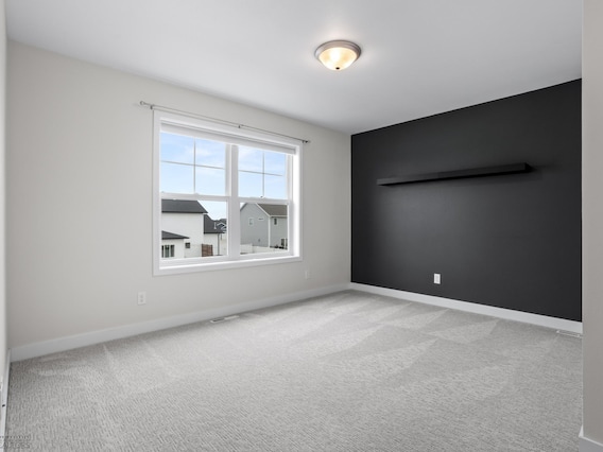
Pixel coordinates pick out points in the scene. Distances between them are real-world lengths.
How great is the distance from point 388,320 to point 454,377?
1.35m

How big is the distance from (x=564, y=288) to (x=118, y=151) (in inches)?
186

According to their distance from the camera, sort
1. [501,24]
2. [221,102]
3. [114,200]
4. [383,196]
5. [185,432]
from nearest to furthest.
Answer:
[185,432] < [501,24] < [114,200] < [221,102] < [383,196]

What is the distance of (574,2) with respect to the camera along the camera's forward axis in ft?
7.09

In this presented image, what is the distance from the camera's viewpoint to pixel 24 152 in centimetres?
270

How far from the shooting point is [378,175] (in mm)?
5118

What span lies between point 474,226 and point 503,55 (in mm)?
1991

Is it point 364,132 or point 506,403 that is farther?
point 364,132

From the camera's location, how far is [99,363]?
2619 millimetres

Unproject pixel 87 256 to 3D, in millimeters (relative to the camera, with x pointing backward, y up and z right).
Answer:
(-3003, -270, -1905)

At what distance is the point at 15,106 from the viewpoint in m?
2.66

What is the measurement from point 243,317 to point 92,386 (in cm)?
175

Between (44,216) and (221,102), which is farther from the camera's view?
(221,102)

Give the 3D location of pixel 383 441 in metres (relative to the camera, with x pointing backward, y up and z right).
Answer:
(-1.69, -1.11, 0.42)

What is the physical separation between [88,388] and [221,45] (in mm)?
2720

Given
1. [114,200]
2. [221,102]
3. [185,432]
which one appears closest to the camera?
[185,432]

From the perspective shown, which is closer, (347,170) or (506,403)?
(506,403)

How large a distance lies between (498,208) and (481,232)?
35cm

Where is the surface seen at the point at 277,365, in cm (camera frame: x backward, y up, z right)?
(-259, -109, -18)

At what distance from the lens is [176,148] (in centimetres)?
375

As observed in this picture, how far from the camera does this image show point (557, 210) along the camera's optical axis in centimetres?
350

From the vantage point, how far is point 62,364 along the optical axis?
2.60 metres

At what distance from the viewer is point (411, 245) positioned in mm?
4712
